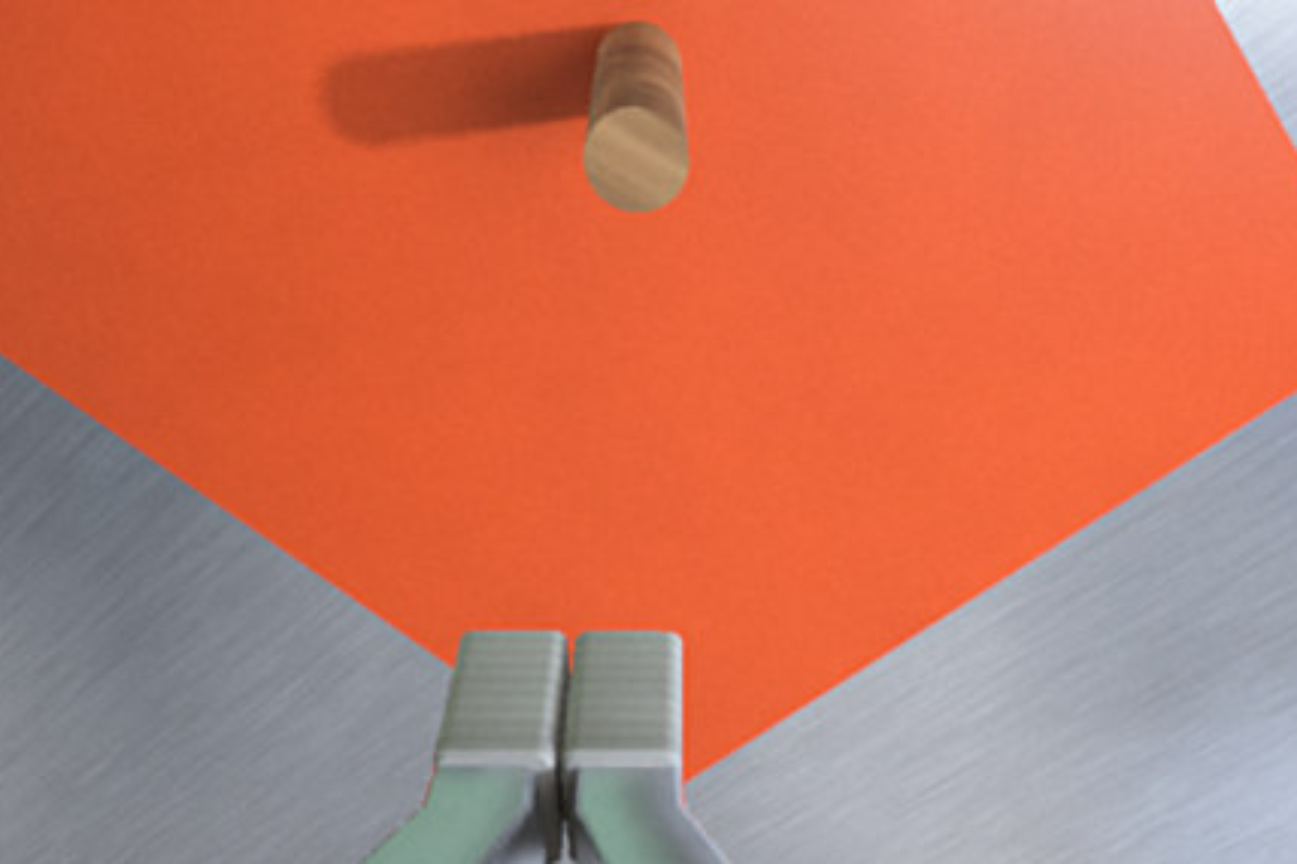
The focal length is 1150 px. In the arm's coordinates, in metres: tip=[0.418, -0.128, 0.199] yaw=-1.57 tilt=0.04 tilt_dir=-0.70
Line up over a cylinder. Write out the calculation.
Cylinder: pixel (637, 119)
Spot straight below the gripper: (616, 135)
Offset right in the image ≈ 0.005 m
Offset up in the image ≈ 0.003 m
Image right, in the arm's axes = (cos(yaw), sin(yaw)) = (cos(-1.57), sin(-1.57)) = (0.001, -1.000)
Image up, in the arm's axes = (-sin(yaw), cos(yaw)) = (1.000, 0.001)
Move = offset right × image right + offset up × image up = 0.005 × (0.001, -1.000) + 0.003 × (1.000, 0.001) = (0.003, -0.005) m
Goal = tip + move = (0.418, -0.128) + (0.003, -0.005) = (0.421, -0.133) m
Length of the move = √(0.003² + (-0.005)²) = 0.006 m
Lined up before the move (within 0.02 m)? 0.006 < 0.02, so yes
